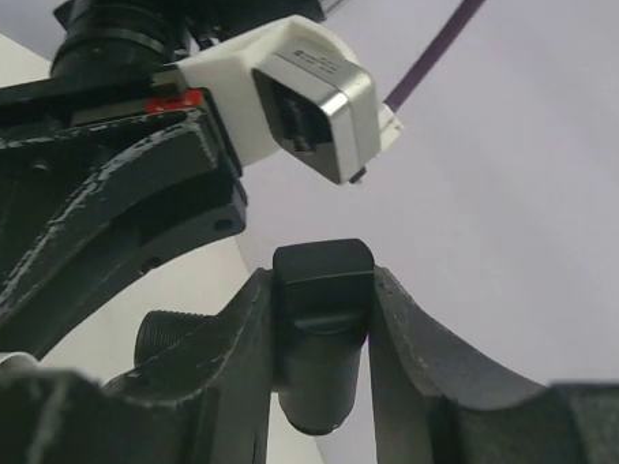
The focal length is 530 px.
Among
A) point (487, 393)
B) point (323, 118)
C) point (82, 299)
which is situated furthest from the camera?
point (82, 299)

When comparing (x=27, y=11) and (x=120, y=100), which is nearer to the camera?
(x=120, y=100)

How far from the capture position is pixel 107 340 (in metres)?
0.520

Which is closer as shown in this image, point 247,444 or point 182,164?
point 247,444

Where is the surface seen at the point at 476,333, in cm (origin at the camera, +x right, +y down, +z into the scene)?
(20.8, 12.6, 65.5)

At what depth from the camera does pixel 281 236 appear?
0.851m

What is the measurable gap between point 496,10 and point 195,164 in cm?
70.2

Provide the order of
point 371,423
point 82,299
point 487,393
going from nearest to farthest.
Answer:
point 487,393
point 82,299
point 371,423

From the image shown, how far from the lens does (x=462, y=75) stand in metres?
0.749

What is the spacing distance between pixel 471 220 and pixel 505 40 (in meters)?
0.262

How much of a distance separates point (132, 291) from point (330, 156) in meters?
0.465

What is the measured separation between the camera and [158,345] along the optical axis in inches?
5.85

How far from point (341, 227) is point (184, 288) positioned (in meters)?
0.247

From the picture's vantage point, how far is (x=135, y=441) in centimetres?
4.7

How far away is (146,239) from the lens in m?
0.207

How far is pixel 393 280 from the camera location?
0.133m

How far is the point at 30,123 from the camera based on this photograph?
0.193 metres

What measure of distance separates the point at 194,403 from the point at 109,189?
0.131 m

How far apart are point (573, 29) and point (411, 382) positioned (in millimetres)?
748

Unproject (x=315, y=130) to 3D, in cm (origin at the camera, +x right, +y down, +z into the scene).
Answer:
(0.2, -3.5, 18.3)

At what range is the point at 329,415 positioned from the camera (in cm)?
15.6

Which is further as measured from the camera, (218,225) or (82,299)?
(218,225)

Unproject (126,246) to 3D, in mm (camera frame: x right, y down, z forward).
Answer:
(-69, 5, 204)
